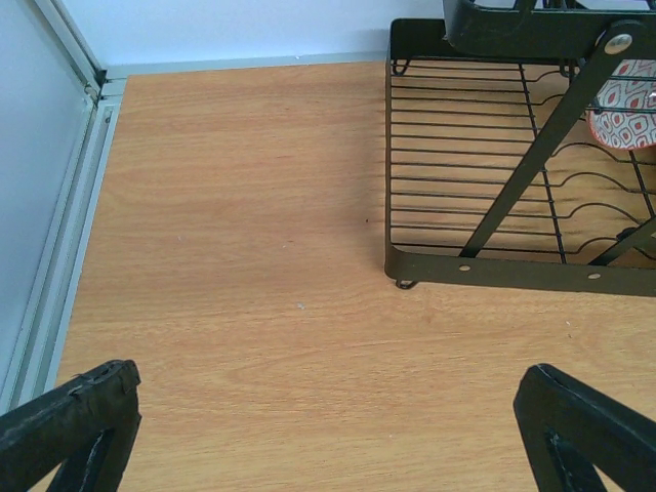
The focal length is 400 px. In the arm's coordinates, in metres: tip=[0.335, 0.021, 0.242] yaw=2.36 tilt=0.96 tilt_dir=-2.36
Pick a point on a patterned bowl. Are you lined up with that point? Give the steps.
Patterned bowl: pixel (625, 115)
Where the gripper would land if lowered vertically: (326, 440)
Offset right in the picture: about 0.251 m
Offset up in the picture: about 0.245 m
Picture right, in the arm's axes = (cos(yaw), sin(yaw)) = (cos(2.36), sin(2.36)) = (-0.710, 0.704)
Picture up, in the arm's axes = (-sin(yaw), cos(yaw)) = (-0.704, -0.710)
Move = offset right * picture right + offset up * picture up = 0.251 * (-0.710, 0.704) + 0.245 * (-0.704, -0.710) = (-0.351, 0.003) m
Target = tip + move = (0.335, 0.021) + (-0.351, 0.003) = (-0.016, 0.024) m
Length of the move = sqrt((-0.351)^2 + 0.003^2) = 0.351 m
Lined up (within 0.02 m)? 0.351 >= 0.02, so no
